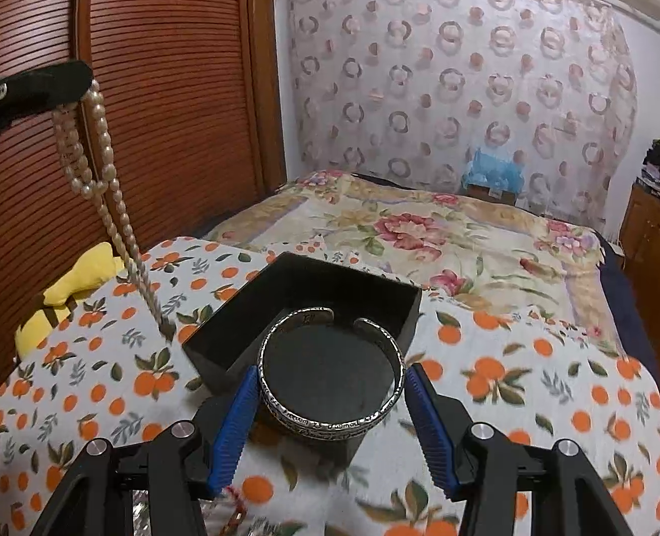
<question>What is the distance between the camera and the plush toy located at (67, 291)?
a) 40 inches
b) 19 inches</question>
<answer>b</answer>
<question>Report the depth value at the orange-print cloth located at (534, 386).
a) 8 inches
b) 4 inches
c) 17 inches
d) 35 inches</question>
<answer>a</answer>
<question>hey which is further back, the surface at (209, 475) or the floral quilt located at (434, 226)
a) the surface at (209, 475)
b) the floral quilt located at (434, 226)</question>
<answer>b</answer>
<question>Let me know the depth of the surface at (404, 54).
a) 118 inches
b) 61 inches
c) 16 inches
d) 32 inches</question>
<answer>b</answer>
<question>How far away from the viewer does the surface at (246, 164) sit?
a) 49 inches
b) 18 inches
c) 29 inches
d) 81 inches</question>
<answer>a</answer>
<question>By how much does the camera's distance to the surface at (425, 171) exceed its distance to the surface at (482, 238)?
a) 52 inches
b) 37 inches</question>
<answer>b</answer>
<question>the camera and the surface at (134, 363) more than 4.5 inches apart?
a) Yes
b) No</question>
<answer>a</answer>
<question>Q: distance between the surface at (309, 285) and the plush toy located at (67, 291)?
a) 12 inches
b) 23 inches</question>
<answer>b</answer>
